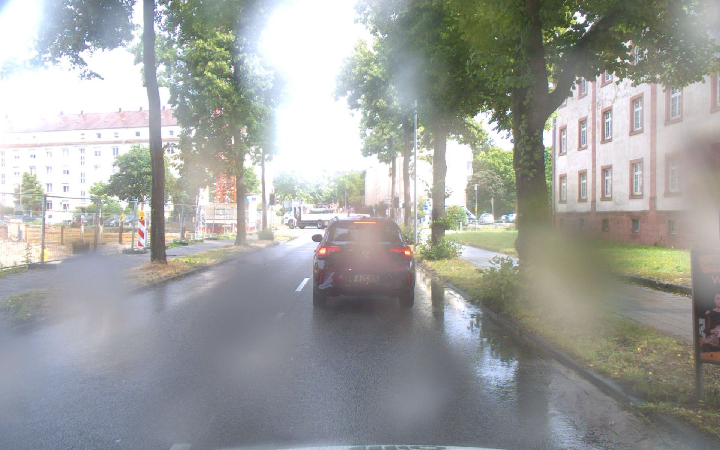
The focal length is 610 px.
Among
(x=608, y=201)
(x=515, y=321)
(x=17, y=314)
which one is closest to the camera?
(x=515, y=321)

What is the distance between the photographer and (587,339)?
729 cm

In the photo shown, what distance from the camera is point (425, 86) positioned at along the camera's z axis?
22.2 metres

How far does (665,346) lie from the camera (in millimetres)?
6775

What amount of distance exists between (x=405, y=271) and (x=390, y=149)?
3589 cm

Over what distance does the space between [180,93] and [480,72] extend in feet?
68.7

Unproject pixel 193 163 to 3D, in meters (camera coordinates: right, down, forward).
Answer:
(-7.79, -2.49, 27.40)

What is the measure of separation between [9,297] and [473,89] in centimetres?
1586

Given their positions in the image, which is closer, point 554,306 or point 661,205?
point 554,306

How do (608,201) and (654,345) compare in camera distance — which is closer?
(654,345)

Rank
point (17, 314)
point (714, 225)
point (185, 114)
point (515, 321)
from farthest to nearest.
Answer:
1. point (185, 114)
2. point (714, 225)
3. point (17, 314)
4. point (515, 321)

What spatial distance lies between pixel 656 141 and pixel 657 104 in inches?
70.0

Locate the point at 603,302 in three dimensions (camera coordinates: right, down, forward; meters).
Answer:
(4.06, 1.32, 10.35)

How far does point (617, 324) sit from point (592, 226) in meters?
32.5

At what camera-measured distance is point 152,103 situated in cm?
1644

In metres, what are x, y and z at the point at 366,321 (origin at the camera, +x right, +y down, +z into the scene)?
(0.01, 1.52, 9.67)

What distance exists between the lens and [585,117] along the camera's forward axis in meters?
39.8

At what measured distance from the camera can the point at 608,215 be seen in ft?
119

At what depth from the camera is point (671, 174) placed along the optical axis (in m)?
29.5

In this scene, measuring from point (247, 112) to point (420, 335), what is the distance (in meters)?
21.3

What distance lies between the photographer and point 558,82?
10520 millimetres

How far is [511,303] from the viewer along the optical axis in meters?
9.53

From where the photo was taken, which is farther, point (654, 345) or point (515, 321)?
point (515, 321)
